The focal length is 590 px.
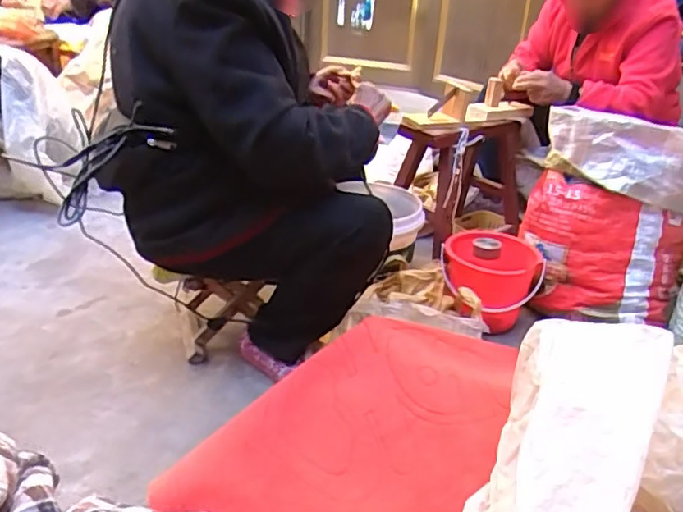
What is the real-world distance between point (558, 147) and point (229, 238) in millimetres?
805

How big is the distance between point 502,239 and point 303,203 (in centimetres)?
62.8

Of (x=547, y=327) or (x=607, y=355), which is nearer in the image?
(x=607, y=355)

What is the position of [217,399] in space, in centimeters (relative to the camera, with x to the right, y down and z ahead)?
(-22.5, 26.3, 110.9)

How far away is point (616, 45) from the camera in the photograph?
5.145ft

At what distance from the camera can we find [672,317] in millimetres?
1291

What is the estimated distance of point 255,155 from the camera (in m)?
0.947

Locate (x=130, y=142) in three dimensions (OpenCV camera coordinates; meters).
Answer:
(-0.340, -0.184, 0.986)

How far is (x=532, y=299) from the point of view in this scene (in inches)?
53.54

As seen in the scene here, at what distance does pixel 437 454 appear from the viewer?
0.767m

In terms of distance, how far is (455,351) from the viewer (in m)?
1.041

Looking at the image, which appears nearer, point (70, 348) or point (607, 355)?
point (607, 355)

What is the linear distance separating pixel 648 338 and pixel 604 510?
18.7 centimetres

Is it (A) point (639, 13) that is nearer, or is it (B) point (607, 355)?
(B) point (607, 355)

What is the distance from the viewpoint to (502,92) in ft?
5.063

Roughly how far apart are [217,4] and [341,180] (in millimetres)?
609

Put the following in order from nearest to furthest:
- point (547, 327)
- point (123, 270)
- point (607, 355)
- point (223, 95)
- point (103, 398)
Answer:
point (607, 355) < point (547, 327) < point (223, 95) < point (103, 398) < point (123, 270)

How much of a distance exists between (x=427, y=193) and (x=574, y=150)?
1.832 feet

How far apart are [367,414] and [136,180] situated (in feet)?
1.801

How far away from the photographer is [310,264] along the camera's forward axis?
1.039 m

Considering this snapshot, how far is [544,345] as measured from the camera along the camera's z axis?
656 mm

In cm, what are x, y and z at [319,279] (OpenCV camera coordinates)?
(-3.8, 4.2, 105.7)

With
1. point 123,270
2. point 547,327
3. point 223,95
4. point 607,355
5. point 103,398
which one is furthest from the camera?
point 123,270
